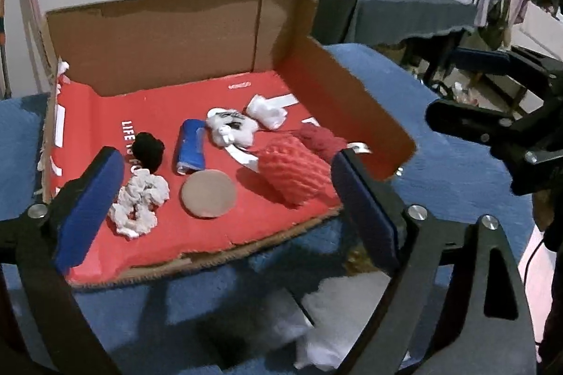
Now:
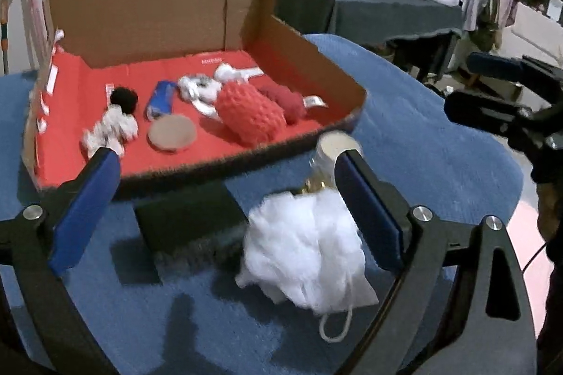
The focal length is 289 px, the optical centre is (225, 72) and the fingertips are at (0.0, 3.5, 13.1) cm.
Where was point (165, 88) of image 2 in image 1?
[194, 133]
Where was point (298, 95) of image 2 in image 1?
[342, 140]
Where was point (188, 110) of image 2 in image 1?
[223, 161]
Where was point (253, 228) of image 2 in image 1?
[317, 326]
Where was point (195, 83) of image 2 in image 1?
[228, 124]
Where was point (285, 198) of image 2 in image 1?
[341, 282]
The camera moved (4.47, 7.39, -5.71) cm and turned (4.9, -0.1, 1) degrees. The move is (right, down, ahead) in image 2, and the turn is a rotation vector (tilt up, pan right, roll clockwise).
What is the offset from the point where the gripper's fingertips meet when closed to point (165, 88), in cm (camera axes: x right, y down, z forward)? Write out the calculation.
In image 1: (194, 133)
Lens distortion: small
With the camera's turn undone = (194, 133) rotated by (-4.9, 0.1, -1) degrees = (195, 160)
Parallax in y = 160 − 88 = 72 px
Pixels from centre = 160 − 72 = 88 px
Depth = (focal length × move down − pixels from centre × move ahead) ÷ parallax = (289 × 7.39 − 88 × (-5.71)) ÷ 72 = (2135.71 − (-502.48)) ÷ 72 = 2638.19 ÷ 72 = 36.6 cm
Right of the camera ≈ -7.8 cm
Down from the camera ≈ 2.0 cm
From the fingertips = (right, down, depth) − fingertips = (-7.8, 2.0, 36.6) − (0.0, 3.5, 13.1) = (-7.8, -1.5, 23.5) cm
Is that point where the fingertips would close? no
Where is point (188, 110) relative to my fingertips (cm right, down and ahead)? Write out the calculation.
In image 1: (223, 161)
Lens distortion: small
With the camera's turn undone = (223, 161) rotated by (-4.9, 0.1, -1) degrees = (225, 189)
Parallax in y = 189 − 110 = 79 px
Pixels from centre = 189 − 72 = 117 px
Depth = (focal length × move down − pixels from centre × move ahead) ÷ parallax = (289 × 7.39 − 117 × (-5.71)) ÷ 79 = (2135.71 − (-668.07)) ÷ 79 = 2803.78 ÷ 79 = 35.5 cm
Right of the camera = (x − centre x) × depth ÷ focal length = (188 − 225) × 35.5 ÷ 289 = -4.5 cm
Down from the camera = (y − centre y) × depth ÷ focal length = (110 − 72) × 35.5 ÷ 289 = 4.7 cm
From the fingertips = (right, down, depth) − fingertips = (-4.5, 4.7, 35.5) − (0.0, 3.5, 13.1) = (-4.5, 1.2, 22.4) cm
Is that point where the fingertips would close? no
